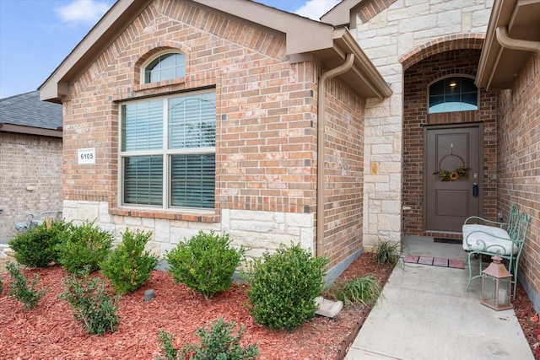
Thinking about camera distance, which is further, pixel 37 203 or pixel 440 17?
pixel 37 203

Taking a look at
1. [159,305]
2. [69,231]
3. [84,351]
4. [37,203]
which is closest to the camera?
[84,351]

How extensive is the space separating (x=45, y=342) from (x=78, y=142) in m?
3.65

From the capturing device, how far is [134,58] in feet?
16.6

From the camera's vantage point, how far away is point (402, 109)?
546 centimetres

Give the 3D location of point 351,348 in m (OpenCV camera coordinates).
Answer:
(0.68, 1.41, 2.79)

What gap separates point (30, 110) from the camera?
10.4m

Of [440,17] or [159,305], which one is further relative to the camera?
[440,17]

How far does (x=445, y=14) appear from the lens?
208 inches

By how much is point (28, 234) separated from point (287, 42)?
463 centimetres

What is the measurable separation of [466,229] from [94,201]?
561 centimetres

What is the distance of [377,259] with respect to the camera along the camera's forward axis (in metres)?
5.06

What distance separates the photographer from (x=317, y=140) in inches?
152

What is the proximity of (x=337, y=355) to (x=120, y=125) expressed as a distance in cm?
460

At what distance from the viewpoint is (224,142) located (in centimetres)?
424

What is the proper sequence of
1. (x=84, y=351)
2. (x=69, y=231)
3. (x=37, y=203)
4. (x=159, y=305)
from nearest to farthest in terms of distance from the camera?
(x=84, y=351), (x=159, y=305), (x=69, y=231), (x=37, y=203)

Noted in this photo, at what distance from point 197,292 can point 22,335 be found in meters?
1.59

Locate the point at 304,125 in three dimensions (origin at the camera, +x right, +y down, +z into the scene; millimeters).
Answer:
(382, -613, 3721)

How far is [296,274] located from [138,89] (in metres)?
3.70

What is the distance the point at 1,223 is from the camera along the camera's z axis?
8.91 metres

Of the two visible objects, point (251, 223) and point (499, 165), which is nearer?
point (251, 223)

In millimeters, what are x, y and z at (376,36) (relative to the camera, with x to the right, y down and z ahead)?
(1832, -2462, 5711)

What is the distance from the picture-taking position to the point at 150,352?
261 cm
